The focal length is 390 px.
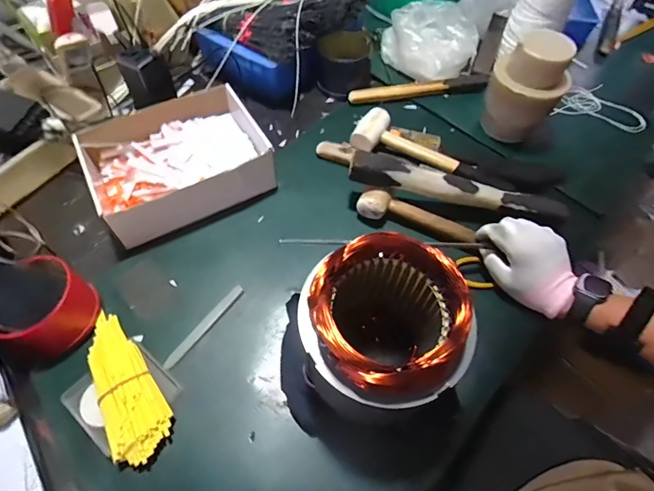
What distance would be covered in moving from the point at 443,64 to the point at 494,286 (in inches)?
17.40

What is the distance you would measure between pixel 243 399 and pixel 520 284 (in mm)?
369

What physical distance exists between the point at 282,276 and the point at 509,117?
0.448m

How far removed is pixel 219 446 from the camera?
427 millimetres

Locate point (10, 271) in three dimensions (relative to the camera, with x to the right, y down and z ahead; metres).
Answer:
(-0.374, 0.031, 0.456)

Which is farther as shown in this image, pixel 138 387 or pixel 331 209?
pixel 331 209

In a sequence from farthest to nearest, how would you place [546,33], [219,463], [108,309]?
[546,33] > [108,309] > [219,463]

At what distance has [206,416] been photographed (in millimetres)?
441

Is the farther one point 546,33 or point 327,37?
point 327,37

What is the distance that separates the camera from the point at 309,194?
61.5 centimetres

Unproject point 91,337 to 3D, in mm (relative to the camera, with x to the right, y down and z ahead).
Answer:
(-288, 112, 474)

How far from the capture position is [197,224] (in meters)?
0.580

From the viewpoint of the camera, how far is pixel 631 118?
2.430 ft

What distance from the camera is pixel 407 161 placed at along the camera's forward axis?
2.128ft

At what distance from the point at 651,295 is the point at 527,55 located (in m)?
0.366

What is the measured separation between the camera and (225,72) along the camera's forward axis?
709 millimetres

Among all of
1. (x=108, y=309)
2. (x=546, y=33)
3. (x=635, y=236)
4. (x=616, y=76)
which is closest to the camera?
(x=108, y=309)

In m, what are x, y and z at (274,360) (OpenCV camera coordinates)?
(-0.064, 0.141, 0.477)

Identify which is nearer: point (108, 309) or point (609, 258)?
point (108, 309)

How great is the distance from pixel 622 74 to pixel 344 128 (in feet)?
2.325

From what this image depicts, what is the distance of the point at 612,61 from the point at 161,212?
99.7 centimetres

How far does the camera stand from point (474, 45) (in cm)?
74.9

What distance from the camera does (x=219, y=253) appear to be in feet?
1.814
